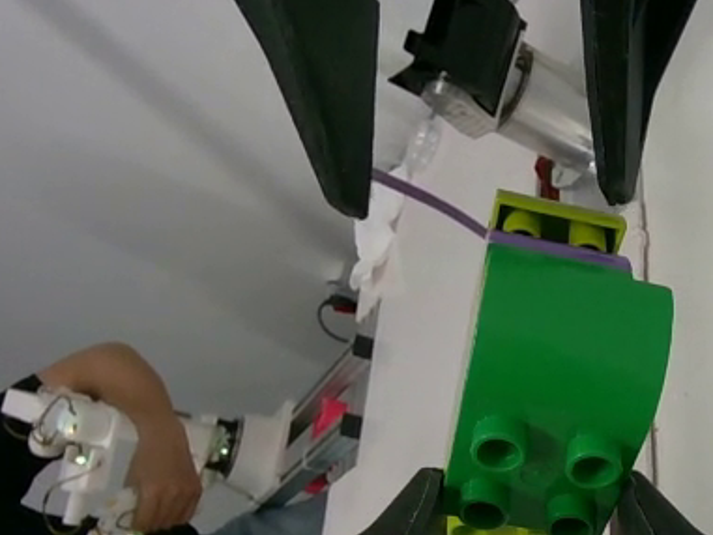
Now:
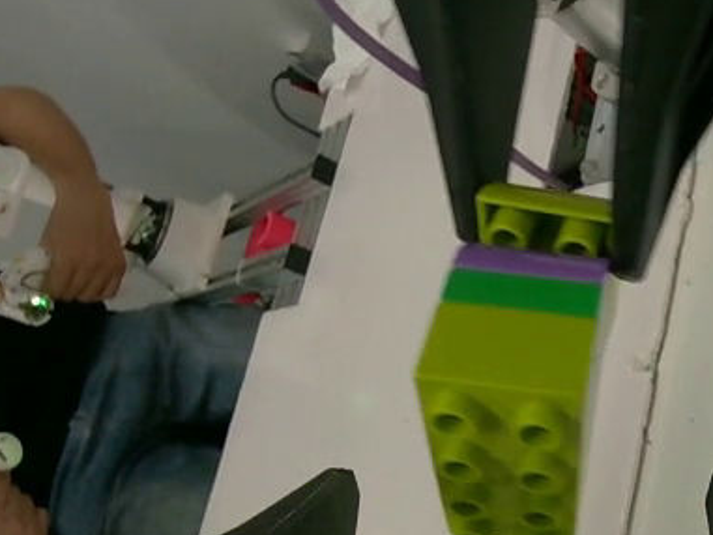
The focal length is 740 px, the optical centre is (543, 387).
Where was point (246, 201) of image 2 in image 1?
[304, 399]
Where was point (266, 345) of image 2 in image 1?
[335, 507]
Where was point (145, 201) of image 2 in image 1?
[219, 422]
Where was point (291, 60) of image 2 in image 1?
[331, 289]
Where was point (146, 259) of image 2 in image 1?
[225, 473]
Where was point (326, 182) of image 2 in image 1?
[366, 357]
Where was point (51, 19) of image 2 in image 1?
[134, 308]
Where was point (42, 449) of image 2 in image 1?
out of view
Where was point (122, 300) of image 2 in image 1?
[204, 519]
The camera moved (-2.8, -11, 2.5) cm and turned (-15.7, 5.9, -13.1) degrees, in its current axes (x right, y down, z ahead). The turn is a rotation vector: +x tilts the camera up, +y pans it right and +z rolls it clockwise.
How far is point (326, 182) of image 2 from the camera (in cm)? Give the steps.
Match in image 1: (366, 357)
Lens distortion: small
With the camera's turn undone = (366, 357) rotated by (15.7, -5.9, 13.1) degrees = (307, 90)
Disparity in y = 90 - 182 = -92 px
Pixels from centre = 90 - 387 = -297 px
Depth = (focal length * move down - pixels from centre * move ahead) / disparity = (740 * (-11) - (-297) * 2.5) / (-92) = (-8140 - (-742.5)) / (-92) = -7397.5 / (-92) = 80.4 cm
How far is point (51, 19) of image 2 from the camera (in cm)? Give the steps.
Match in image 1: (134, 308)
Lens distortion: too large to triangulate
Depth by eye: about 126.4 cm
